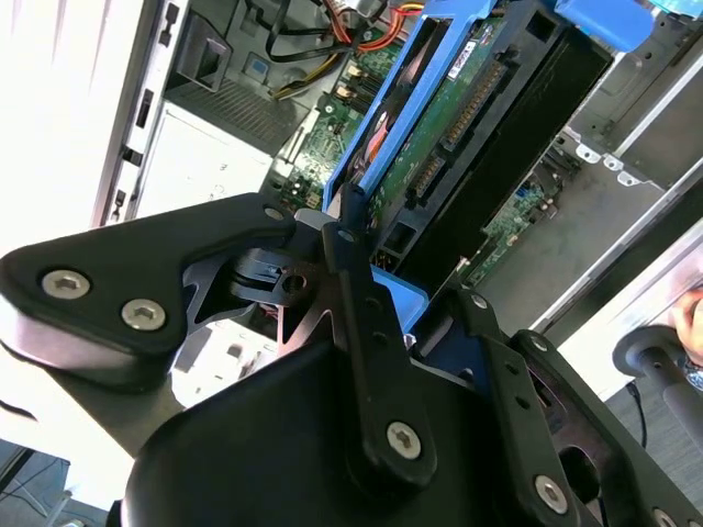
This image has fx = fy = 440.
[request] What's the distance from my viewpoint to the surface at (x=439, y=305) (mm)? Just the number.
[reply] 131
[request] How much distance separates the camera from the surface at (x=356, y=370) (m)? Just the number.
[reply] 0.074
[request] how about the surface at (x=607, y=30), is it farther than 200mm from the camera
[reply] No
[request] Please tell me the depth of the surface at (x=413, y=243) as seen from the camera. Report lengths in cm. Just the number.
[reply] 12.9
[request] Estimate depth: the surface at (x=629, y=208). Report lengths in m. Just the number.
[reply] 0.309
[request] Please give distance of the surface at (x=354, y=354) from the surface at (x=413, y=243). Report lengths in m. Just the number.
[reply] 0.060
